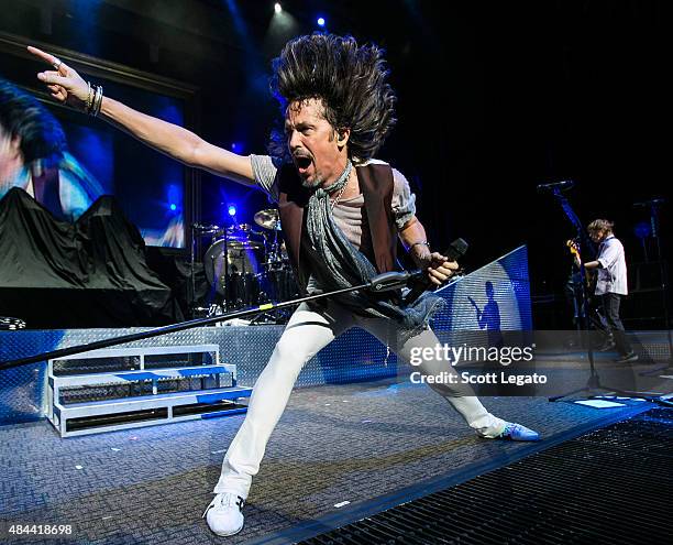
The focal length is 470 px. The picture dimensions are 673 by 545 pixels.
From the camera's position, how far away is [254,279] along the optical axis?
8.05 meters

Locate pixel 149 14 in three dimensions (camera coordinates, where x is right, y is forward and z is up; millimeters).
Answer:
(-3595, 9023, 4933)

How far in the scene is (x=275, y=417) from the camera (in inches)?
80.7

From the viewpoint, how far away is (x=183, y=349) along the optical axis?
443 cm

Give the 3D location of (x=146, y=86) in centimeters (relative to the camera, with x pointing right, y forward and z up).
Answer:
(-365, 905, 358)

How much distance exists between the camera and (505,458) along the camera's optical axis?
102 inches

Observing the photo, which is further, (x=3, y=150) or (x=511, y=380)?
(x=3, y=150)

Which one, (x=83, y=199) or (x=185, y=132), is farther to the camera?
(x=83, y=199)

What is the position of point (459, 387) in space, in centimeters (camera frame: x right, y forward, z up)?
(70, 270, -66)

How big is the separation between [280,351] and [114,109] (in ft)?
4.02

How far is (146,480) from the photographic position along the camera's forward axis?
243cm

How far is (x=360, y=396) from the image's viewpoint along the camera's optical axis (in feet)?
15.9

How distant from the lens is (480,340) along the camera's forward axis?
6.50 m

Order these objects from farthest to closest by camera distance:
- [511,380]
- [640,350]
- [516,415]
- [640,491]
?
[640,350], [511,380], [516,415], [640,491]

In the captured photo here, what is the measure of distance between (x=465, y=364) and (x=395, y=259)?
4.82 m

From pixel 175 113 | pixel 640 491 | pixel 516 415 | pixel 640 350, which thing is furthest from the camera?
pixel 175 113

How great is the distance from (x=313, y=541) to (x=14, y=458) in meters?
2.24

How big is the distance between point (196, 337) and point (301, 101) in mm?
3313

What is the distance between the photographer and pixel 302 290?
2.40m

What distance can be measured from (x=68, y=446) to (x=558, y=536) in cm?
300

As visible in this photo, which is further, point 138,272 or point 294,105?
point 138,272

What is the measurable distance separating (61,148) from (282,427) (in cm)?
691

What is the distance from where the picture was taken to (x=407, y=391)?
5.12m
